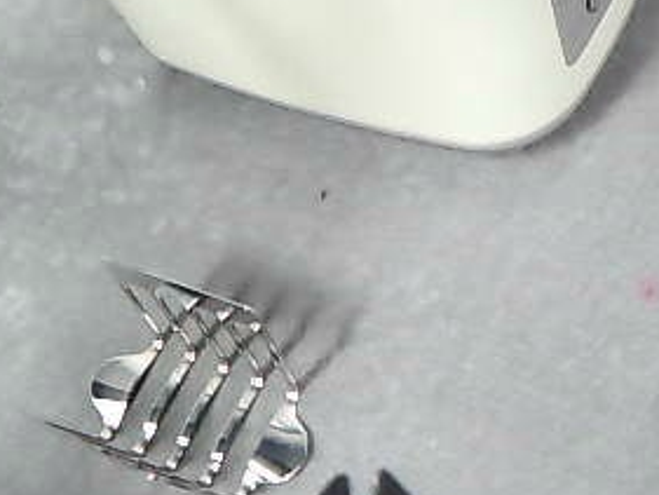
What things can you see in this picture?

There is a shiny slatted rack, part of a smooth white object with a grey panel, a grey surface and two dark gripper tips.

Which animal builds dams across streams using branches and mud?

The beaver

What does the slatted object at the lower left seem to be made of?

It seems to be made of shiny metal.

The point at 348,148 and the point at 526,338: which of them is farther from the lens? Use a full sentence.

Of the point at 348,148 and the point at 526,338, the one with the larger depth is the point at 348,148.

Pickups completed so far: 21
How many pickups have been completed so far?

21 pickups have been completed so far.

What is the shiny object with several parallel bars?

It looks like a small metal rack, such as a toast rack.

